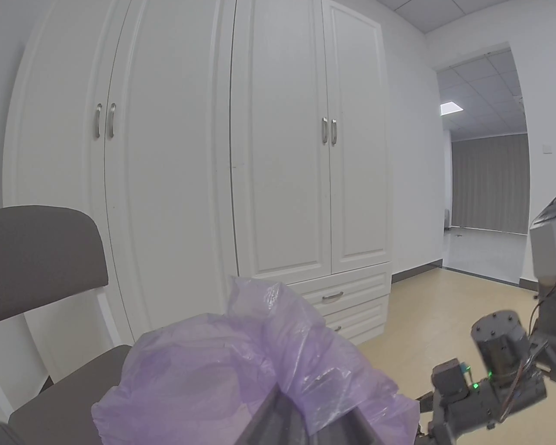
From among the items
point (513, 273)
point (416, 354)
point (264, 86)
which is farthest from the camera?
point (513, 273)

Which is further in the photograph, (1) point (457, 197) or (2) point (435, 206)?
(1) point (457, 197)

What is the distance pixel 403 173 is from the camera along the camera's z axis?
1.861 meters

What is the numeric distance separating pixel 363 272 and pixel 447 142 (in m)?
6.506

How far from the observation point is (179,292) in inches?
27.59

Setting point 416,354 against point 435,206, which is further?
point 435,206

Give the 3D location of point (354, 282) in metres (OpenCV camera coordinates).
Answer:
(0.356, 0.279, 0.980)

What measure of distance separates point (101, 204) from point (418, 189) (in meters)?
2.361

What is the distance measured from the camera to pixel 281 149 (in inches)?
32.08

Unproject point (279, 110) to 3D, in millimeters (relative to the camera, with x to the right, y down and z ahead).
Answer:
(-1, -417, 802)

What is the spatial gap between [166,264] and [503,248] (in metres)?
4.691

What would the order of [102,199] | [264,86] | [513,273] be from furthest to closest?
[513,273]
[264,86]
[102,199]

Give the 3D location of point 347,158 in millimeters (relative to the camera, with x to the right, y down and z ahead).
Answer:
(295, -284, 932)

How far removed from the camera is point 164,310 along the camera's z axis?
68.3 cm

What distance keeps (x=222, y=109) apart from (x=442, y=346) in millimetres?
1484

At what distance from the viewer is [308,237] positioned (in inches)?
34.61

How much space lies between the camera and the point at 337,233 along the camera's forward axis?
93.3 centimetres

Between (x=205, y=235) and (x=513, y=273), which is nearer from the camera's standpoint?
(x=205, y=235)

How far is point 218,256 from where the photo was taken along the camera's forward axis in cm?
74.9

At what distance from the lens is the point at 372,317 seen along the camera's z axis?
1054 mm

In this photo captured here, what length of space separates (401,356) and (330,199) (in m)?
0.851

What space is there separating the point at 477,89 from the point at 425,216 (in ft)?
10.796

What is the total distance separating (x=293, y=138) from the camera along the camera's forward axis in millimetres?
831
